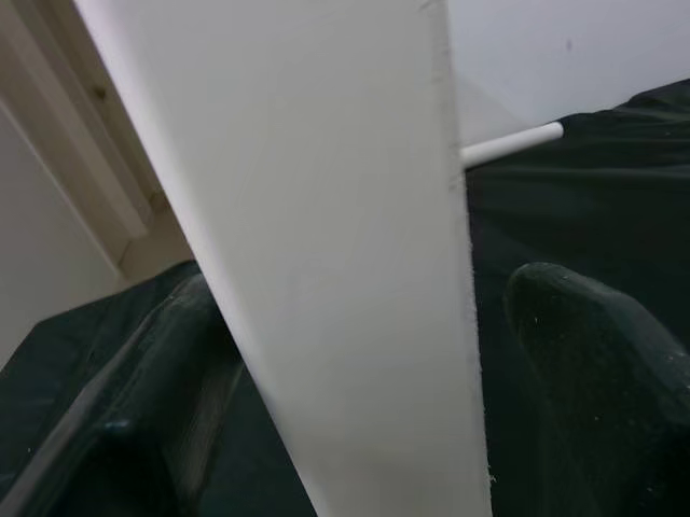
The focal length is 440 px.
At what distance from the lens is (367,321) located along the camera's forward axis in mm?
67

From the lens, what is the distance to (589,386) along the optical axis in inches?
2.73

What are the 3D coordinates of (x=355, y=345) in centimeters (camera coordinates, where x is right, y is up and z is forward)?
(0.1, -1.4, 6.8)

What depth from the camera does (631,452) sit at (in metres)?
0.06

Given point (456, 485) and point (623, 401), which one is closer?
point (623, 401)

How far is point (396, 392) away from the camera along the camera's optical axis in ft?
0.24

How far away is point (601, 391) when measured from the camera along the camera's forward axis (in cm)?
6.6

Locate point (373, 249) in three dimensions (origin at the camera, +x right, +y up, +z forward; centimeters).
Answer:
(0.4, 0.1, 6.3)

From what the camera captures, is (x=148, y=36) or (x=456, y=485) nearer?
(x=148, y=36)

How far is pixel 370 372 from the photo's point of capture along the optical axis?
0.07 metres

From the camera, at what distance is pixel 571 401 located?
0.244ft

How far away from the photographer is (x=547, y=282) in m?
0.09

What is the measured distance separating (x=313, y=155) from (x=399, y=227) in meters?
0.02

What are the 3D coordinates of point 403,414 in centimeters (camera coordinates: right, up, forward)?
(1.0, -2.6, 7.5)

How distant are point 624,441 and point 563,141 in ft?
2.14

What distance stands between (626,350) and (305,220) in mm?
49

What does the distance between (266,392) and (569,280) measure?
0.190 ft

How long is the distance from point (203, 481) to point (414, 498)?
4.0cm

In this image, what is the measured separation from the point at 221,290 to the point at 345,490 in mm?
47

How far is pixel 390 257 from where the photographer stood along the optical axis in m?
0.06
